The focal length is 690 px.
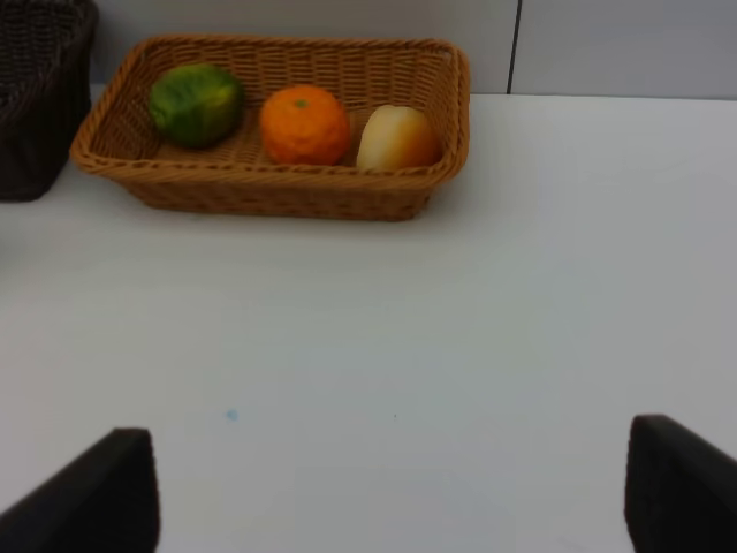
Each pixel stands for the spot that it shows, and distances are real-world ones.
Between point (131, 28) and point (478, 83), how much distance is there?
0.328 metres

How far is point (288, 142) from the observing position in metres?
0.539

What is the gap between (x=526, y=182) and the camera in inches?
22.80

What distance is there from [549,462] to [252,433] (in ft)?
0.584

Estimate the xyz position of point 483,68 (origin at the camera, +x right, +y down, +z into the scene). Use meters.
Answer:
(0.109, -0.199, 0.651)

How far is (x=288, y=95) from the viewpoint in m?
0.556

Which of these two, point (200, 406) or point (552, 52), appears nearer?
point (200, 406)

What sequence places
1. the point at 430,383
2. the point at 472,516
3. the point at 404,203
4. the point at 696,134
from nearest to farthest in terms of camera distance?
the point at 472,516 → the point at 430,383 → the point at 404,203 → the point at 696,134

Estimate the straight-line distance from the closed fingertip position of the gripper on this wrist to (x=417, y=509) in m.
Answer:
0.287

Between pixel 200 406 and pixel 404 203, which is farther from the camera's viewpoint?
pixel 404 203

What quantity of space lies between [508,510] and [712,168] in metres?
0.358

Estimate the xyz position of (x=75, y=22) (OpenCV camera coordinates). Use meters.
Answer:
(-0.248, -0.221, 0.597)

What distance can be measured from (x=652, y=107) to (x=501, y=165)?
0.165m

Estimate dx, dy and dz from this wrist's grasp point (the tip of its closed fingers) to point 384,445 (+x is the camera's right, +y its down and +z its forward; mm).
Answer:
(6, 68, 298)

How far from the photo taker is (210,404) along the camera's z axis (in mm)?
444

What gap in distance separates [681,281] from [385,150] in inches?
9.03

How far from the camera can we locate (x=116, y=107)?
0.572m

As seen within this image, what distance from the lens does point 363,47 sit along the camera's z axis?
0.615 m

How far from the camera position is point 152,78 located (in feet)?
2.042

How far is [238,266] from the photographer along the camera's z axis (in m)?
0.528

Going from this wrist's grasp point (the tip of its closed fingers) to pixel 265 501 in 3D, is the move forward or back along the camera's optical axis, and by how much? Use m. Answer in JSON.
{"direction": "forward", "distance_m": 0.278}

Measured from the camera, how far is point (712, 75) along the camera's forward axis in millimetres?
633

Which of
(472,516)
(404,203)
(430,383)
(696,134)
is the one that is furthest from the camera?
(696,134)

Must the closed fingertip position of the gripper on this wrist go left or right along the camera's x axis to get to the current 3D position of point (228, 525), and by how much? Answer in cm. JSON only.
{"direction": "left", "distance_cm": 8.1}

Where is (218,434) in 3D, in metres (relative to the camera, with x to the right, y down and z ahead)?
(-0.091, 0.094, 0.429)

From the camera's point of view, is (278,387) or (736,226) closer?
(278,387)

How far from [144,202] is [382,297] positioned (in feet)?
0.702
